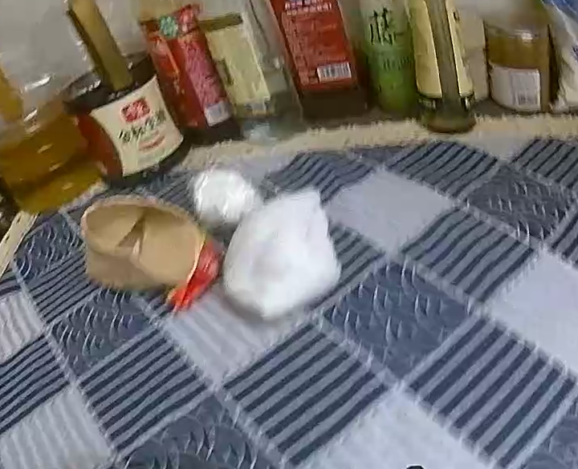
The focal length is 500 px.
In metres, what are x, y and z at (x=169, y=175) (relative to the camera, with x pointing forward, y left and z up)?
(0.482, 0.116, 0.060)

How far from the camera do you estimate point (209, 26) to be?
40.4 cm

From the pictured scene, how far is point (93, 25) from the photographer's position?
1.247ft

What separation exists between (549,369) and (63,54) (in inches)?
19.16

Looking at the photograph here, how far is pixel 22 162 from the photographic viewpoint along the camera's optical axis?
46.7 cm

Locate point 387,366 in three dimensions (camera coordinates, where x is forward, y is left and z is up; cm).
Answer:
(26.2, -5.6, -7.0)

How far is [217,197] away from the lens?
367 millimetres

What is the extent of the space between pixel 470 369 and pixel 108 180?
39.0 cm

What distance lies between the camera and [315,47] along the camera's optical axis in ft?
1.442

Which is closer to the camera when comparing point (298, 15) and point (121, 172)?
point (298, 15)

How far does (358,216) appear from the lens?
1.201ft

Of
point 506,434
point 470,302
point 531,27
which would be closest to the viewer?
point 506,434

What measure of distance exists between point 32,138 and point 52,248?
12.3 cm

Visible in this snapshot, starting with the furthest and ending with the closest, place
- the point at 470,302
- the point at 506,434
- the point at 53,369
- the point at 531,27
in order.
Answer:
1. the point at 531,27
2. the point at 53,369
3. the point at 470,302
4. the point at 506,434

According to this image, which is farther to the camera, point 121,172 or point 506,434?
point 121,172

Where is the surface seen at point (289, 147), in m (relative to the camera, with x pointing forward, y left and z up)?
(0.464, -0.002, 0.082)

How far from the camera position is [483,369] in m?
0.247

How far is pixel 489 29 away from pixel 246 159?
0.270 metres

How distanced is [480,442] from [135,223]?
252 millimetres

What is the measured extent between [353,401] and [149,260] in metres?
0.163

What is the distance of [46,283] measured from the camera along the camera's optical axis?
1.309ft

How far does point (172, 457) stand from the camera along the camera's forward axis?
244 mm

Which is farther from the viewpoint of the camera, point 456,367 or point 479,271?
point 479,271
